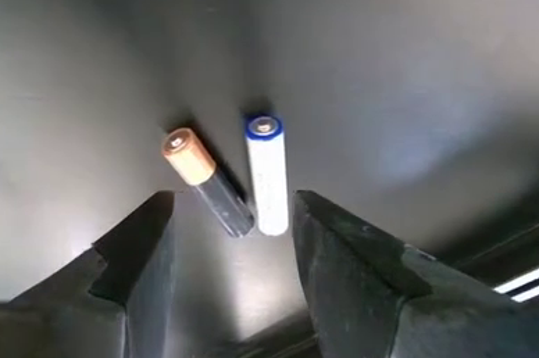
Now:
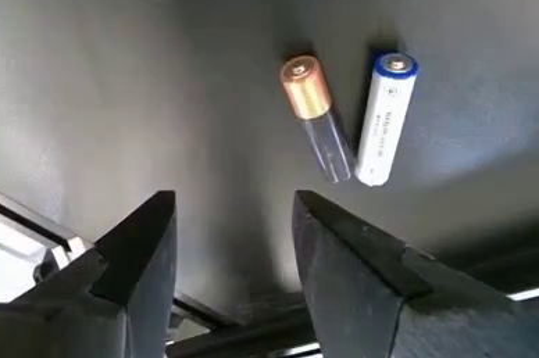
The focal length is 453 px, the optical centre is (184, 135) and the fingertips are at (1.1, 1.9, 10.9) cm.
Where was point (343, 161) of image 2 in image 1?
[241, 217]
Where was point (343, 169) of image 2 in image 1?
[243, 224]
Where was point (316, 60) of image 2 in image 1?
[191, 131]
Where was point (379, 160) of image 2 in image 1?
[270, 212]
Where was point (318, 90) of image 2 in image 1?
[199, 158]
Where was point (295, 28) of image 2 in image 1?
[169, 104]
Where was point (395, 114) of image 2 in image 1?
[273, 171]
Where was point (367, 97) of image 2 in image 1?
[248, 158]
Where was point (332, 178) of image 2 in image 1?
[236, 233]
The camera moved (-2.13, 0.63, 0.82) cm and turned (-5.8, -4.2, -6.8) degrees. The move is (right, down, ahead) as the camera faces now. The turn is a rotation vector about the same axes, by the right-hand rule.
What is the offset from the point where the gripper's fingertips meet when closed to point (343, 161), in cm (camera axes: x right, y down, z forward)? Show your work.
Match in image 1: (241, 217)
Lens distortion: small
With the camera's turn undone = (241, 217) rotated by (5.8, 4.2, 6.8) degrees = (267, 179)
Disparity in x = 267 - 343 = -76 px
Pixels from centre = 267 - 184 = 83 px
Depth = (focal length · move right - pixels from centre · move ahead) / disparity = (453 · (-2.13) - 83 · 0.82) / (-76) = (-964.89 - 68.06) / (-76) = -1032.95 / (-76) = 13.6 cm
Right of the camera = (x - centre x) · depth / focal length = (343 - 184) · 13.6 / 453 = 4.8 cm
Down from the camera = (y - centre y) · depth / focal length = (161 - 135) · 13.6 / 453 = 0.8 cm
From the fingertips = (right, down, depth) - fingertips = (4.8, 0.8, 13.6) - (1.1, 1.9, 10.9) = (3.7, -1.1, 2.7) cm
If I closed now, would that point be between the fingertips? no
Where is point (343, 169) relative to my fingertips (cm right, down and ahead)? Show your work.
Match in image 1: (243, 224)
Lens distortion: small
With the camera's turn undone = (243, 224) rotated by (5.8, 4.2, 6.8) degrees = (268, 186)
Disparity in x = 268 - 343 = -75 px
Pixels from centre = 268 - 184 = 84 px
Depth = (focal length · move right - pixels from centre · move ahead) / disparity = (453 · (-2.13) - 84 · 0.82) / (-75) = (-964.89 - 68.88) / (-75) = -1033.77 / (-75) = 13.8 cm
Right of the camera = (x - centre x) · depth / focal length = (343 - 184) · 13.8 / 453 = 4.8 cm
Down from the camera = (y - centre y) · depth / focal length = (169 - 135) · 13.8 / 453 = 1.0 cm
From the fingertips = (right, down, depth) - fingertips = (4.8, 1.0, 13.8) - (1.1, 1.9, 10.9) = (3.7, -0.9, 2.9) cm
If I closed now, would that point be between the fingertips? no
